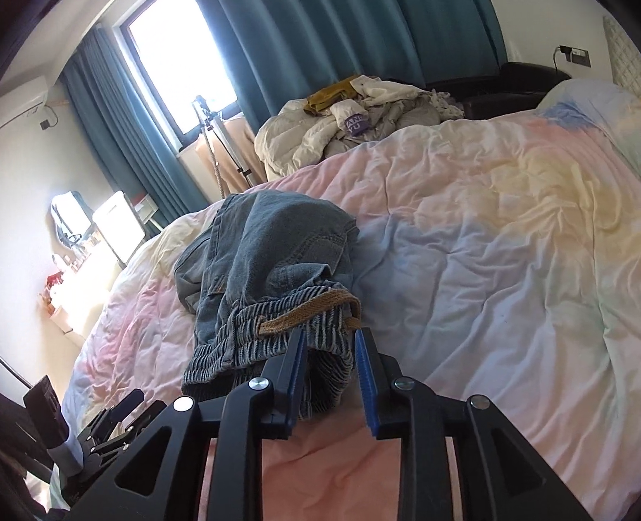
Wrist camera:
Work out which of the duvet at pixel <486, 239> and the tan drawstring at pixel <313, 310> is closer to the camera. -> tan drawstring
Which is nearer in depth, the spot at pixel <163, 82> or the spot at pixel <408, 323>? -> spot at pixel <408, 323>
Which is closest to the camera between the spot at pixel <177, 232> and the spot at pixel <138, 359>? -> spot at pixel <138, 359>
